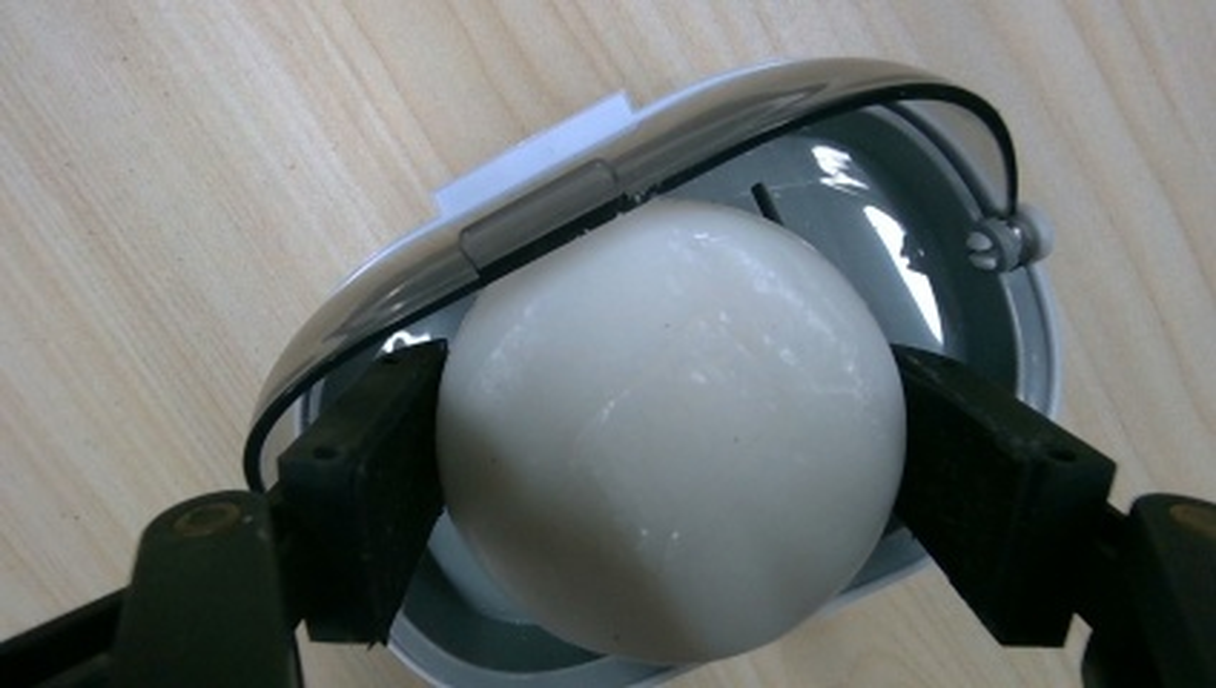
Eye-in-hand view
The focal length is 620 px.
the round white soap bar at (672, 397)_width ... 6.1 cm.
